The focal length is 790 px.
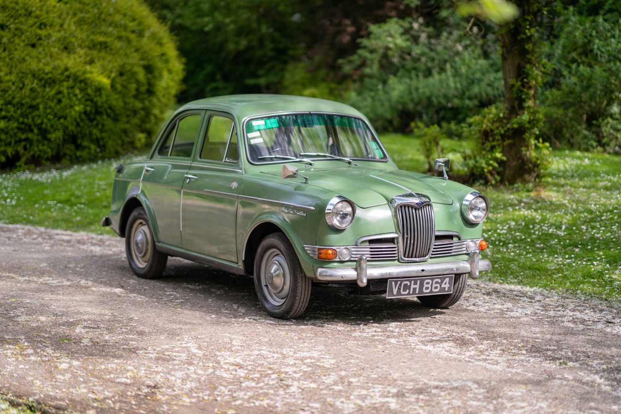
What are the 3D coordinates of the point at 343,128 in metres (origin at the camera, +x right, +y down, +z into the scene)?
(0.32, -0.76, 7.72)

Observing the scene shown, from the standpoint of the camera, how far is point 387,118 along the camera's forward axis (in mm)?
22547

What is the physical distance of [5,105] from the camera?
675 inches

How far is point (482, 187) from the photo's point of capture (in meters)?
13.5

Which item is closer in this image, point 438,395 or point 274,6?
point 438,395

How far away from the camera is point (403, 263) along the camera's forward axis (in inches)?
249

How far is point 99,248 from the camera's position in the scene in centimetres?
1055

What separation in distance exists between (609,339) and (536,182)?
7.62 metres

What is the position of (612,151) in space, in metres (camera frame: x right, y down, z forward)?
(6.27, -1.16, 16.53)

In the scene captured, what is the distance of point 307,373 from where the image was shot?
509 centimetres

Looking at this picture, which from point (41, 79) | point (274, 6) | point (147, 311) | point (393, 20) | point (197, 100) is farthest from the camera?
point (274, 6)

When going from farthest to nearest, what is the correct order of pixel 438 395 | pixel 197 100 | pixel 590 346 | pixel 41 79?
pixel 41 79
pixel 197 100
pixel 590 346
pixel 438 395

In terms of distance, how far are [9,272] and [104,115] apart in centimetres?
1086

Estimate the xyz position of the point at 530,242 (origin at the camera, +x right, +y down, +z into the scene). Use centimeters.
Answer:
(275, 44, 995)

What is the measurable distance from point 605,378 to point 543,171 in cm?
894

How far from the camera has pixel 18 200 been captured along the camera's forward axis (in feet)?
48.2

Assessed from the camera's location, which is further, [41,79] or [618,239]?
[41,79]

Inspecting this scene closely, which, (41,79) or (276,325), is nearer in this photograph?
(276,325)

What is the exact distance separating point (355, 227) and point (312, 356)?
117 cm

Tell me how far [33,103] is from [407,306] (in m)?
12.6

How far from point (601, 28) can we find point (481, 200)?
13.2 meters

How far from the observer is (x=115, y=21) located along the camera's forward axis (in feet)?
63.9

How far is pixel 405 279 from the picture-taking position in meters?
6.30
